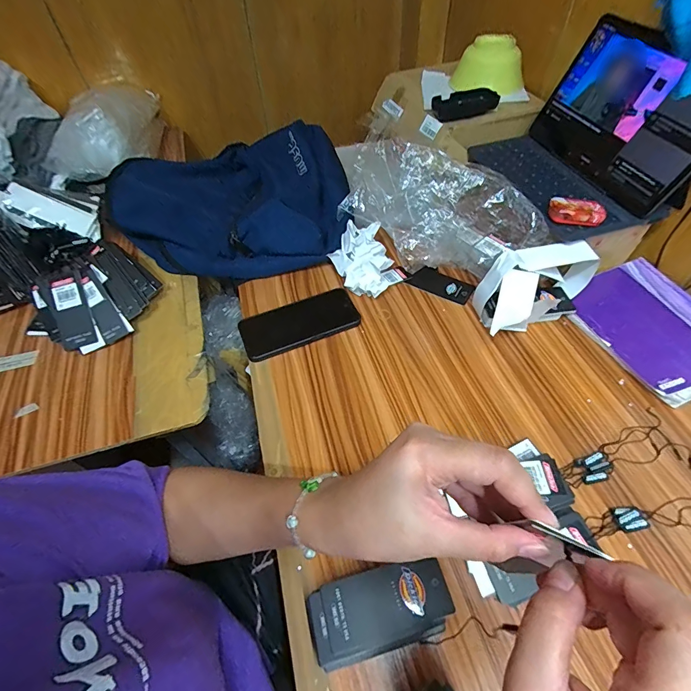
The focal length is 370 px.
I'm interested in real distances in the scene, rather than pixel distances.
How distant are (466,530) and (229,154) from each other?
2.727 ft

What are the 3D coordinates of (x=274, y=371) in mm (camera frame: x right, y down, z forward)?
(-97, 36, 506)

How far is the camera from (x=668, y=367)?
0.47 m

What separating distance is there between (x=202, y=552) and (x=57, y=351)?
41.6 centimetres

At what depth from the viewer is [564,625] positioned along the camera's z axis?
151 mm

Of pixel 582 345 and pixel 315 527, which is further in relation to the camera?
pixel 582 345

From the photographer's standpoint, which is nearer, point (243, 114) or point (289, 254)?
point (289, 254)

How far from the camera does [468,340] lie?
1.718 feet

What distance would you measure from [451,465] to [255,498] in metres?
0.15

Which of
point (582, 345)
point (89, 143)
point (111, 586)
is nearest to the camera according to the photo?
point (111, 586)

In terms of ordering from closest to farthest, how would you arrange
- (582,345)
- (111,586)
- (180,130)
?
(111,586) → (582,345) → (180,130)

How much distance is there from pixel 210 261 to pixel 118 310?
6.12 inches

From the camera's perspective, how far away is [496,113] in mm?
634

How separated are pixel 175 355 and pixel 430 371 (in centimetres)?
35.3

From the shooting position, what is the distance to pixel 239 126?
43.65 inches

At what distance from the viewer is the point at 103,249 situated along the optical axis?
58.1 cm

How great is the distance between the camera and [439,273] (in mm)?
612

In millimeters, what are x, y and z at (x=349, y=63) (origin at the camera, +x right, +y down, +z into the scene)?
(11, -806, 1055)

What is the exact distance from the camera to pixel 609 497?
38.9 centimetres

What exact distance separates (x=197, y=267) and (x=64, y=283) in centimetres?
18.2

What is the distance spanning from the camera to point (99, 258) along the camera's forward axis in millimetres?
576

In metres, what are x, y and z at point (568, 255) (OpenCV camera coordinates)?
(0.292, -0.118, 0.484)

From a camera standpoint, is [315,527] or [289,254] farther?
[289,254]
